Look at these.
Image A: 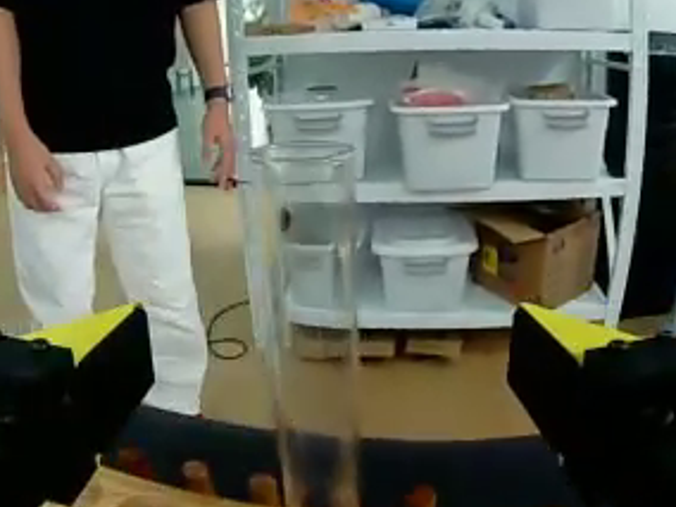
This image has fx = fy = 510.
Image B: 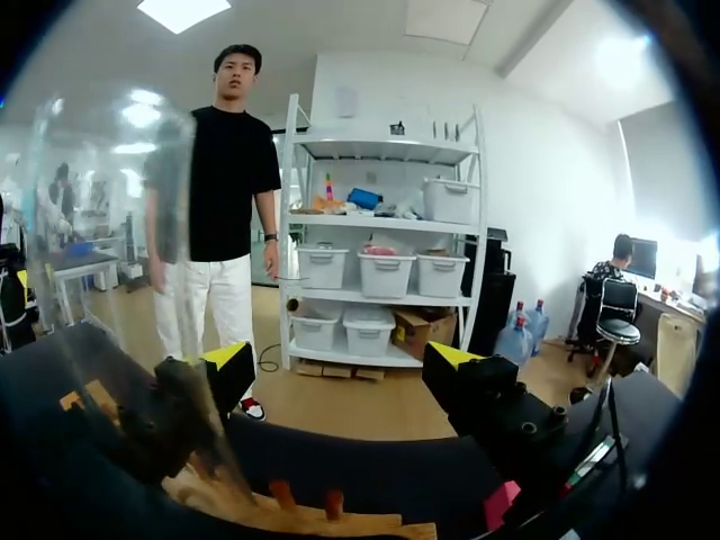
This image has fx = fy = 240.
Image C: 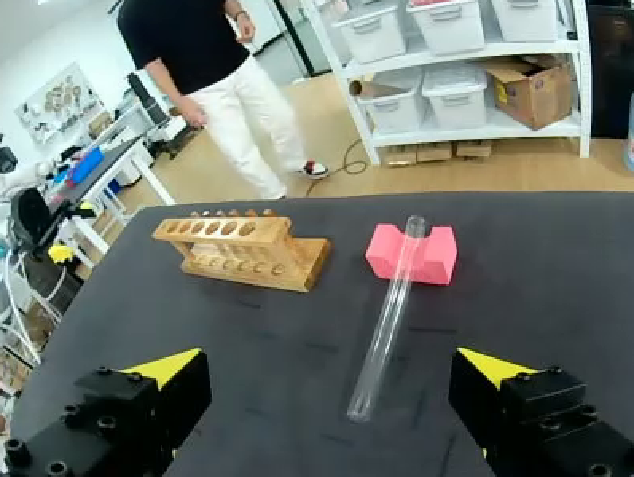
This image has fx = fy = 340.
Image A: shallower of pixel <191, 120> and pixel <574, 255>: pixel <574, 255>
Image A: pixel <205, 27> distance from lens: 0.94 meters
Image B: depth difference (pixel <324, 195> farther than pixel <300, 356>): 0.30 meters
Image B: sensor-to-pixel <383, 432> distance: 0.95 meters
